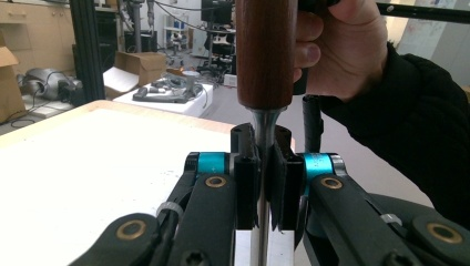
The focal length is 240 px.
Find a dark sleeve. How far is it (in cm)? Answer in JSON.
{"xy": [407, 119], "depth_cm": 21.4}
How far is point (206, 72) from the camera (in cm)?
372.5
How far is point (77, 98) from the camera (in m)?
2.116
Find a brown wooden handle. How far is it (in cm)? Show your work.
Pixel: (266, 17)
Edge pixels: (237, 54), (293, 54)
Span in the image = 293 - 237 = 56 px
Actual span ≈ 1.9 cm
Depth = focal length · actual span / span in the image = 240 · 1.9 / 56 = 8.1 cm
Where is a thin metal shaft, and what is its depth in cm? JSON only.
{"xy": [265, 116], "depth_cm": 8.7}
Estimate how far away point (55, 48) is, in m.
2.580
